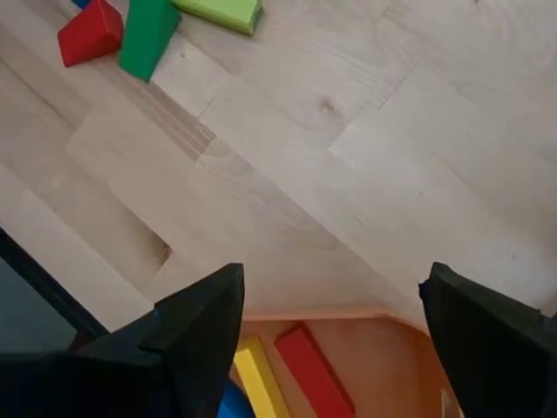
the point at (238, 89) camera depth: 30.0 centimeters
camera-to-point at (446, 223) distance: 27.1 centimeters
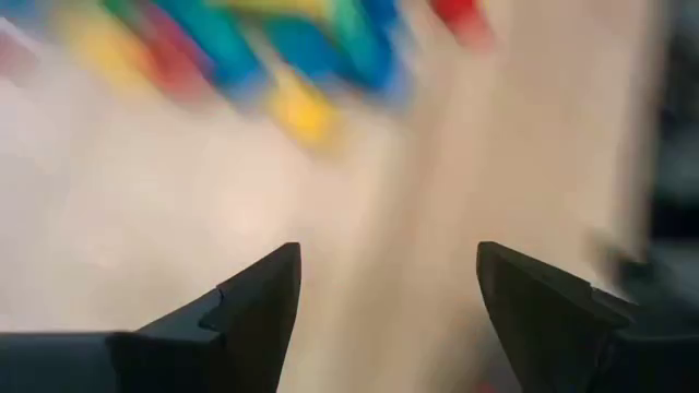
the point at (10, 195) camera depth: 23.2 centimeters
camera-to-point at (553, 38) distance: 29.7 centimeters
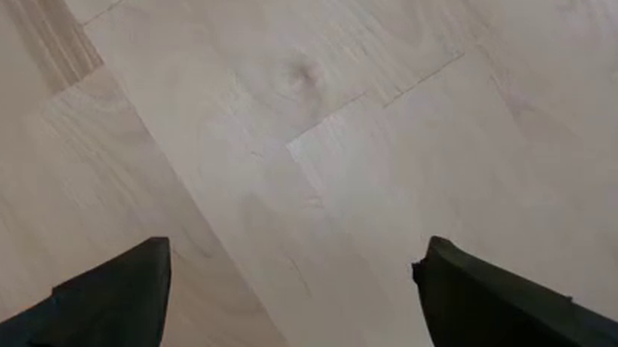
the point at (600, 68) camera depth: 23.3 centimeters
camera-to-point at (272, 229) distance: 21.2 centimeters
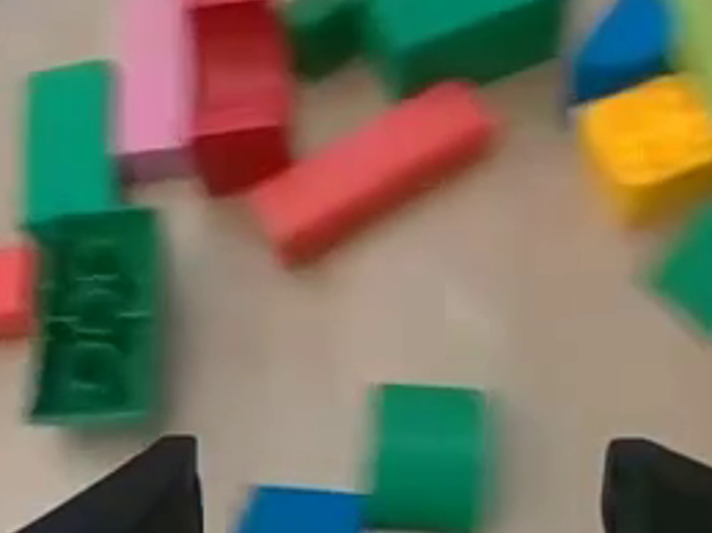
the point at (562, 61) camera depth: 30.1 centimeters
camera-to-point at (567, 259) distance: 26.2 centimeters
